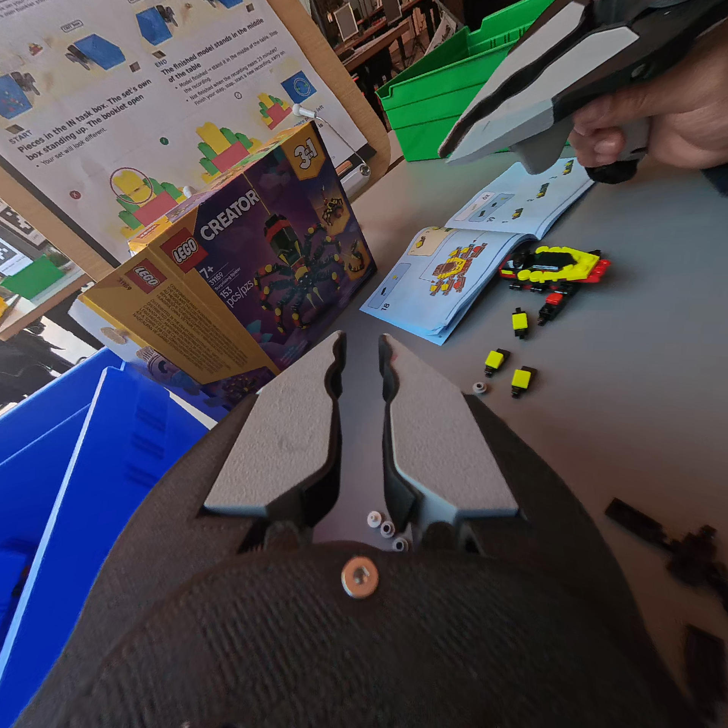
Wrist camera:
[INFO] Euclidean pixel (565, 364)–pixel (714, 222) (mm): 145
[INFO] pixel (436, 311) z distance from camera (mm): 239
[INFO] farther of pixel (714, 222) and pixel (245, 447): pixel (714, 222)
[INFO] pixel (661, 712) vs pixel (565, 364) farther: pixel (565, 364)
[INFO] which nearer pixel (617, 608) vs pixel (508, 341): pixel (617, 608)
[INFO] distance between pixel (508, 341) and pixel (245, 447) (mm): 184
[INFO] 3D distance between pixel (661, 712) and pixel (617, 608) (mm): 12
